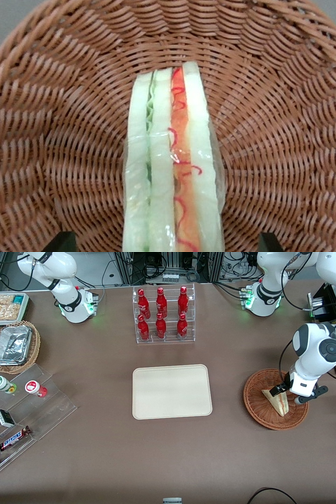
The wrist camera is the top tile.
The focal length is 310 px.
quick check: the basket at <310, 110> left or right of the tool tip right
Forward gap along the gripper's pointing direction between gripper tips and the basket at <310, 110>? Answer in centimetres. 8.4
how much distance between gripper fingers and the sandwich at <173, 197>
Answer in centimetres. 2.5
